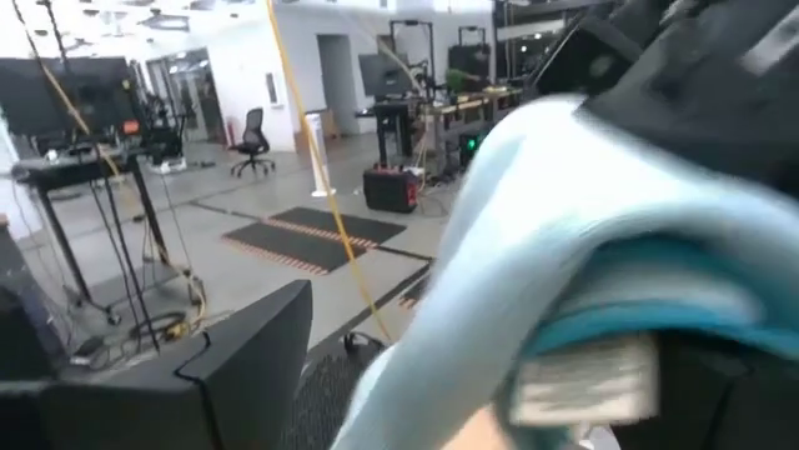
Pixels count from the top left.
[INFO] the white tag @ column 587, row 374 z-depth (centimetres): 7.7
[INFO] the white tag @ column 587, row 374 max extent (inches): 1.1
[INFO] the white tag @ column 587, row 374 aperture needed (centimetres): 1.4
